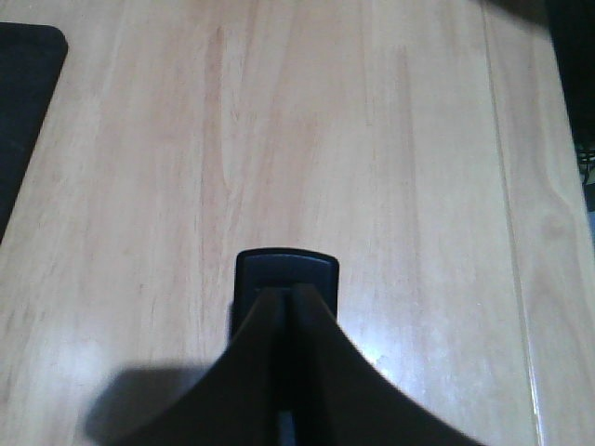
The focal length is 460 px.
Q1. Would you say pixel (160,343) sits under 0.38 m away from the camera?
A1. Yes

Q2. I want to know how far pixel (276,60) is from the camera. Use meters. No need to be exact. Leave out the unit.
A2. 0.28

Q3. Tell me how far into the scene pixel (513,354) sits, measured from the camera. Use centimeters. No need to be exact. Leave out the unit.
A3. 21

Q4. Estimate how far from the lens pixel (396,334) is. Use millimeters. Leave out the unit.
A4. 213

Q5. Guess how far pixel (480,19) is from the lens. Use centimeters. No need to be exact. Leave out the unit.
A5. 28

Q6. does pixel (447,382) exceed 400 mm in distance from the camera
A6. No

